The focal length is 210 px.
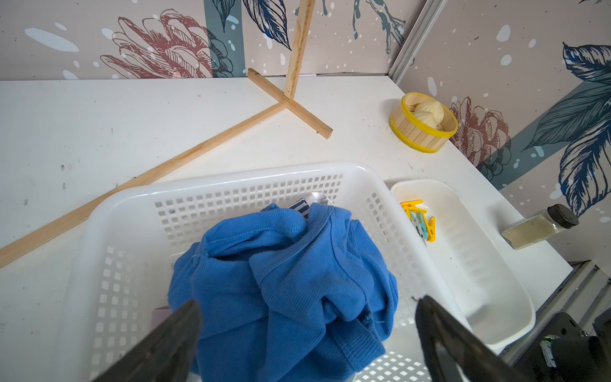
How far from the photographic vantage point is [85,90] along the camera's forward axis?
1.374 ft

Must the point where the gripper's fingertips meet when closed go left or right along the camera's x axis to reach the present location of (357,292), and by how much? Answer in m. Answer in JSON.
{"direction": "right", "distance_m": 0.040}

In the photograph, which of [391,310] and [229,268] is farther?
[391,310]

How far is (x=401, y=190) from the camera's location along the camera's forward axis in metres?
0.411

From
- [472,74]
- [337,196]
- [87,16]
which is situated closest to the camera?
[337,196]

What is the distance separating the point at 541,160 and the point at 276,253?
2.379 feet

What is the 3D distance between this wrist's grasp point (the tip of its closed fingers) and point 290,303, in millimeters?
58

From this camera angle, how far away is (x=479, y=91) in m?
0.620

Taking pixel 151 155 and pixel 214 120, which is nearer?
pixel 151 155

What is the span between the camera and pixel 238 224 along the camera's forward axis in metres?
0.193

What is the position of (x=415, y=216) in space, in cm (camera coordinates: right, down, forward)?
(22.6, 5.7, 43.7)

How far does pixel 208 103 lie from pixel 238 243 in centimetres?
39.3

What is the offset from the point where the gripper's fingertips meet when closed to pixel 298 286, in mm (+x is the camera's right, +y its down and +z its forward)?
(-4, 16, 56)

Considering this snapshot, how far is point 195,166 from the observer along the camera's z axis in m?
0.381

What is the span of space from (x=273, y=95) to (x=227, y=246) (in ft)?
1.469

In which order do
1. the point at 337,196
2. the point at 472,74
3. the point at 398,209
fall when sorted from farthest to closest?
the point at 472,74 → the point at 337,196 → the point at 398,209

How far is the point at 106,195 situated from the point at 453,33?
0.923 metres

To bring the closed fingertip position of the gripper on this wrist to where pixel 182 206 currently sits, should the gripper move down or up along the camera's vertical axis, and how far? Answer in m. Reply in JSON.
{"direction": "up", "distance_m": 0.028}

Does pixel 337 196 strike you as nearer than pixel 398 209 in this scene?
No

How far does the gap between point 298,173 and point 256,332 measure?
0.185m

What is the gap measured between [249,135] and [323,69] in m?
0.422

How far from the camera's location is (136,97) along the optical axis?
43.9 cm

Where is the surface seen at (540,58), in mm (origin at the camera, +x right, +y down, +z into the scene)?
(557, -283, 504)

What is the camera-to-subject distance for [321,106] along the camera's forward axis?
0.584 m

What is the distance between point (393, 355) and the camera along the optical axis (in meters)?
0.260

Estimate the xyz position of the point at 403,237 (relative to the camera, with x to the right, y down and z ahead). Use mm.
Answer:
(133, 64, 287)

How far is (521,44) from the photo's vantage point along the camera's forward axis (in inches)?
20.71
